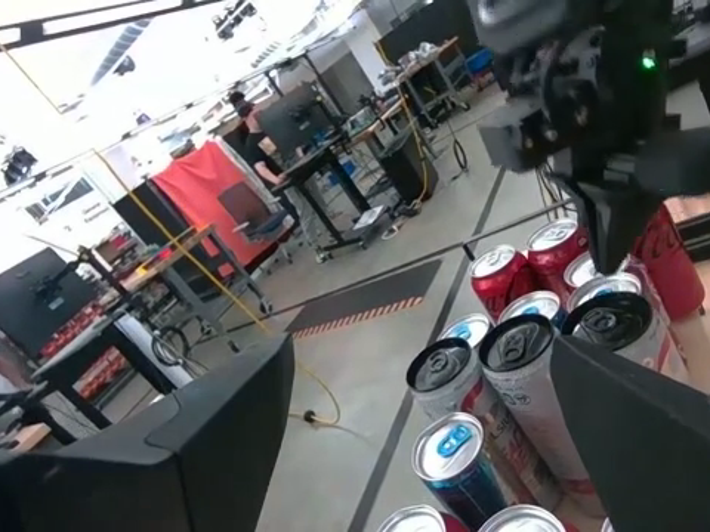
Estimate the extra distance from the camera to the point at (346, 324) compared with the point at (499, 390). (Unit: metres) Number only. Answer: 2.97
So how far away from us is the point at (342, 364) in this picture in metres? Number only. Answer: 2.84
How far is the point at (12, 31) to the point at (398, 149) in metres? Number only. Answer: 2.86
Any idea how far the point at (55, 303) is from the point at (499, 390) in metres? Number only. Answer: 3.13
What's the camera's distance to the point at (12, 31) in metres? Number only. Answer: 2.62
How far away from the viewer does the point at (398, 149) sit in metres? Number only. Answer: 4.41
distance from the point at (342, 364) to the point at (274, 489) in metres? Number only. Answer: 0.83
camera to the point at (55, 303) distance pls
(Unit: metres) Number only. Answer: 2.85
